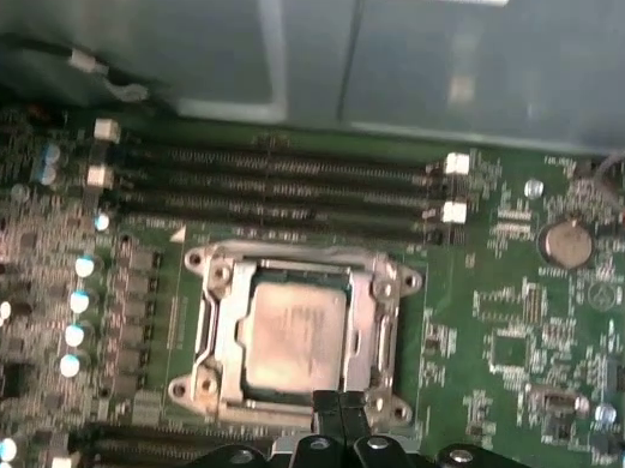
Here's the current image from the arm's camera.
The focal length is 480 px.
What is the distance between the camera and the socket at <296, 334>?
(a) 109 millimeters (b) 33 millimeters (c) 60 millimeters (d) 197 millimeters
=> (d)
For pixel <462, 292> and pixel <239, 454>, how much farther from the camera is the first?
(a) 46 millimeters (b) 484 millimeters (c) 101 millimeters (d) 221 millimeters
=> (c)
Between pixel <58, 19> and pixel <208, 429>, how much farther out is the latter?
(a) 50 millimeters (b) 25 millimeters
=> (a)
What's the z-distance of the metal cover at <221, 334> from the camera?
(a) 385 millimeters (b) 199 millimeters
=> (b)
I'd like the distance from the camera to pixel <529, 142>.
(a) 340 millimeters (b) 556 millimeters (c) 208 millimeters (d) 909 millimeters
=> (c)
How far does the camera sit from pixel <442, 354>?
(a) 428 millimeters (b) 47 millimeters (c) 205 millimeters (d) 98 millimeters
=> (c)
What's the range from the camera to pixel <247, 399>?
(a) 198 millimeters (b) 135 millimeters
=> (a)
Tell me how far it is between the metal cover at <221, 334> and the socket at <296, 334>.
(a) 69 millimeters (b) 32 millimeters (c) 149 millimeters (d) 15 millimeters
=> (b)
